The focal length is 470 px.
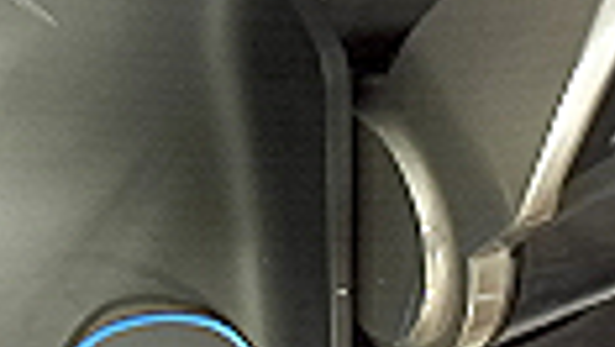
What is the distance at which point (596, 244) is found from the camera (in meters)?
0.18

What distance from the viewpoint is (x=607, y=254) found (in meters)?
0.18

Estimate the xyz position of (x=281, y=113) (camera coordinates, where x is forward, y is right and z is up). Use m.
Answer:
(0.196, -0.011, 0.025)

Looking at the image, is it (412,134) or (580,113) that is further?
(412,134)

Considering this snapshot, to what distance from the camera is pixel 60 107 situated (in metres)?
0.18

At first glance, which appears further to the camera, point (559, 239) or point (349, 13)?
point (349, 13)

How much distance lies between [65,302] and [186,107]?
93mm

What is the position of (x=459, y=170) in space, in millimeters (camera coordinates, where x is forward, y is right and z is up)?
(154, 50, 1)

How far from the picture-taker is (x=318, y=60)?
0.597ft

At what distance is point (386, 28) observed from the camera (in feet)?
0.88

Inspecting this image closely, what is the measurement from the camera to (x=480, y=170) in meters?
0.15

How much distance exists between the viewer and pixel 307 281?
21.2 centimetres

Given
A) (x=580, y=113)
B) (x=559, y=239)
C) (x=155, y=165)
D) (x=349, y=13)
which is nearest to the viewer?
(x=580, y=113)

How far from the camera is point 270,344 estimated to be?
0.23m

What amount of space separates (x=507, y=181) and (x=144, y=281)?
0.492ft

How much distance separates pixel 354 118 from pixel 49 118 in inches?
4.52

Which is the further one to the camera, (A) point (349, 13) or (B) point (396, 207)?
(A) point (349, 13)

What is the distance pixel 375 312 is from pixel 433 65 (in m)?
0.11

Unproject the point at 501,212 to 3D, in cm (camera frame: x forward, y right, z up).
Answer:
(14.3, 6.0, -1.2)

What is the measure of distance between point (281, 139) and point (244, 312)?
0.283ft

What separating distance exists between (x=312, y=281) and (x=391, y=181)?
65 millimetres

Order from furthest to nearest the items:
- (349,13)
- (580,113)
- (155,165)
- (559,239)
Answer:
(349,13) > (155,165) > (559,239) > (580,113)

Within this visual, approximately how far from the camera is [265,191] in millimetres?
209
